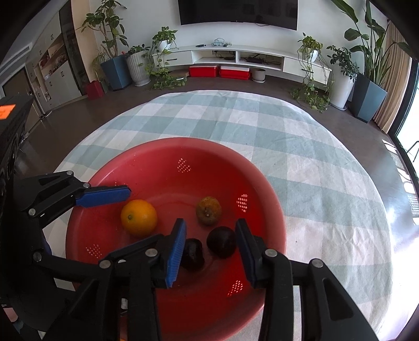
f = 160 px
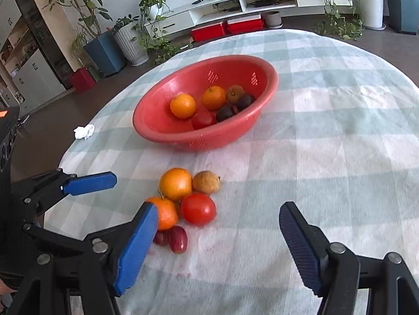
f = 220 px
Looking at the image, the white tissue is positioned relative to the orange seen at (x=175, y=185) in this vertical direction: up.
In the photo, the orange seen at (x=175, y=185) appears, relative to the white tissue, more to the right.
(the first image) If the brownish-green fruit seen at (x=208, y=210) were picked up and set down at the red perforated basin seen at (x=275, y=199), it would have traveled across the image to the right.
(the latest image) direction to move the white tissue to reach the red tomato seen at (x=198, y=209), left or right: right
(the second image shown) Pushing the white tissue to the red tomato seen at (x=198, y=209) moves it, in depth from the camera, closer
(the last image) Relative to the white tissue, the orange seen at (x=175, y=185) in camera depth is closer.
